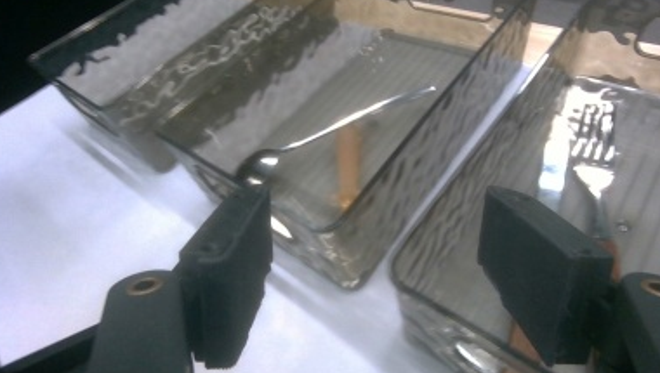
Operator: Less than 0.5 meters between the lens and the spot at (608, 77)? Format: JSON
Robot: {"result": true}
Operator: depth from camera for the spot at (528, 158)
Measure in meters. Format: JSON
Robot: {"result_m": 0.264}
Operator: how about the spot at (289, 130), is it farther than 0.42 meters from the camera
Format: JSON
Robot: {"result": false}
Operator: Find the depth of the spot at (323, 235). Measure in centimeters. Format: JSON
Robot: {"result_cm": 17.6}
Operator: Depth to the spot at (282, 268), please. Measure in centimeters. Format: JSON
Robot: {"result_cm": 25.3}
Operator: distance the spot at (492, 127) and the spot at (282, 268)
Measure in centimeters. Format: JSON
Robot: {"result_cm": 15.6}
